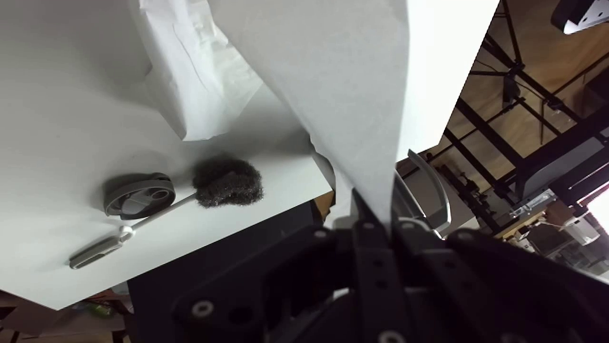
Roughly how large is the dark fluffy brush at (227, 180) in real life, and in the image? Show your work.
Real size: about 9.4 cm
Opposite edges: (192, 183), (261, 179)
Apparent size = sqrt((261 - 192)^2 + (183 - 179)^2) = 69 px
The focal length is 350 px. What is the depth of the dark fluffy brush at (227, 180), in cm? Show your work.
Depth = focal length * real size / apparent size = 350 * 9.4 / 69 = 47.7 cm
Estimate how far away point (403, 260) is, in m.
0.115
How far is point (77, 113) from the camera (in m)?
0.354
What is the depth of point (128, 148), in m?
0.415
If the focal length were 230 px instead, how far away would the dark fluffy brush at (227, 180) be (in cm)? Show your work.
Depth = focal length * real size / apparent size = 230 * 9.4 / 69 = 31.3 cm
